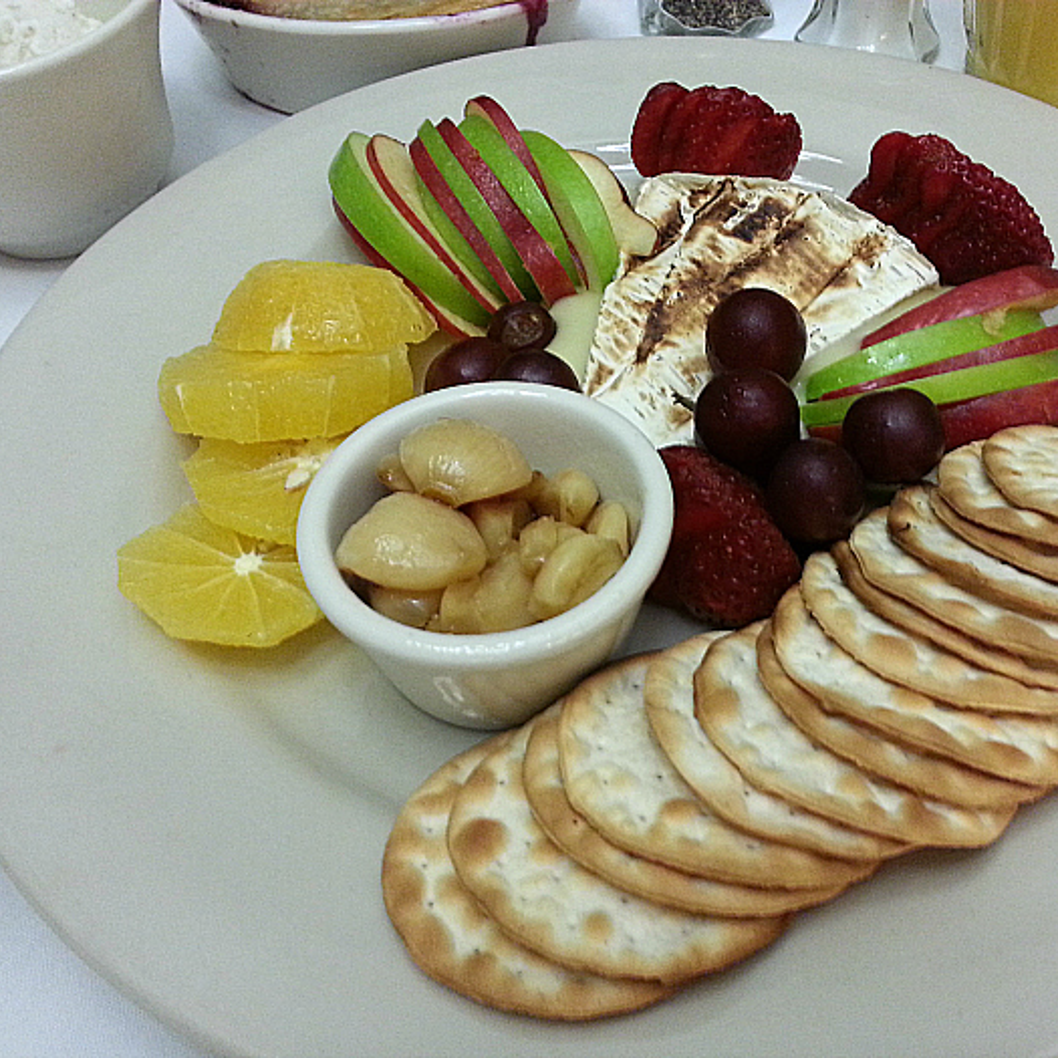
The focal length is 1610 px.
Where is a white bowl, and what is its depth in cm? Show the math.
Location: (512, 653)
Edge pixels: (371, 657), (637, 432)
Size in pixels = √((637 − 371)² + (657 − 432)²) = 348 px
Physical size ≈ 6.3 cm
Depth = focal length × physical size / size in pixels = 1610 × 6.3 / 348 = 29.1 cm
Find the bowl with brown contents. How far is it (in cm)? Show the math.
Location: (488, 545)
Edge pixels: (315, 597), (670, 484)
Size in pixels = √((670 − 315)² + (597 − 484)²) = 373 px
Physical size ≈ 6.7 cm
Depth = focal length × physical size / size in pixels = 1610 × 6.7 / 373 = 28.9 cm
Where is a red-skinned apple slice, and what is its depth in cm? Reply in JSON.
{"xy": [1008, 408], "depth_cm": 32.8}
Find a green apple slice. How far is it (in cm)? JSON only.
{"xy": [956, 383], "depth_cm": 32.8}
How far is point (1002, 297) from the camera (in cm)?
33.3
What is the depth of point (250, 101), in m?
0.443
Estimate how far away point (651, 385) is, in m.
0.343
